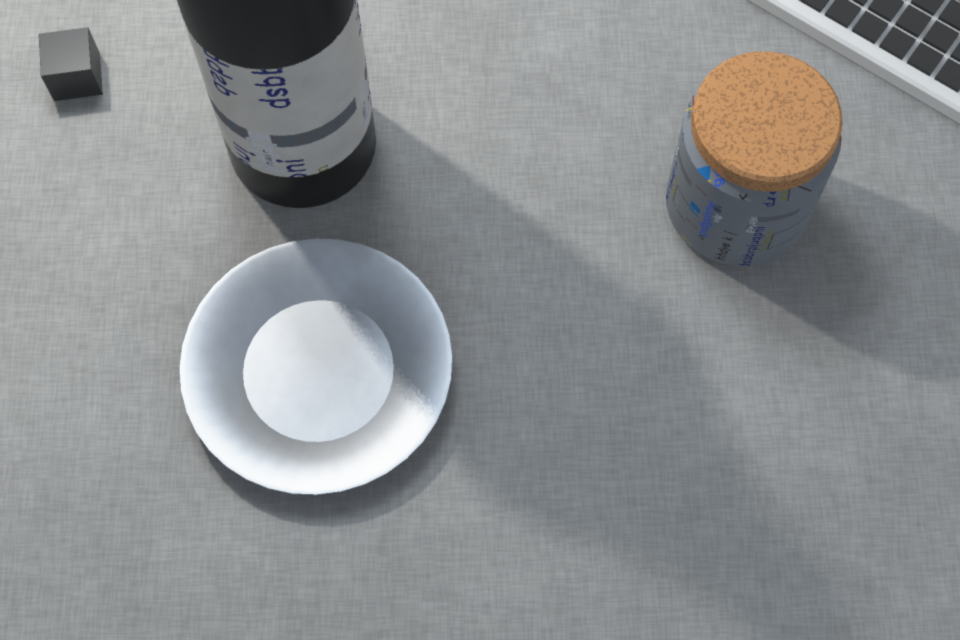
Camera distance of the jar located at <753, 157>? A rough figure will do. Approximately 0.77 m.
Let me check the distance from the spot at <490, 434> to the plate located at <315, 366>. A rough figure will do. Estimated: 0.11 m.
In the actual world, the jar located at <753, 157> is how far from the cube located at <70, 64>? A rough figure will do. Looks like 0.40 m.
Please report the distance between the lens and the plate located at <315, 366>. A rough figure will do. Around 0.84 m.
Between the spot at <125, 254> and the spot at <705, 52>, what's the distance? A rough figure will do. About 0.37 m, straight-line.
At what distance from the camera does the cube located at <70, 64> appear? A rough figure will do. Depth: 0.88 m.
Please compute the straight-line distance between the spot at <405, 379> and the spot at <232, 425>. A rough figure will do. The distance is about 0.10 m.
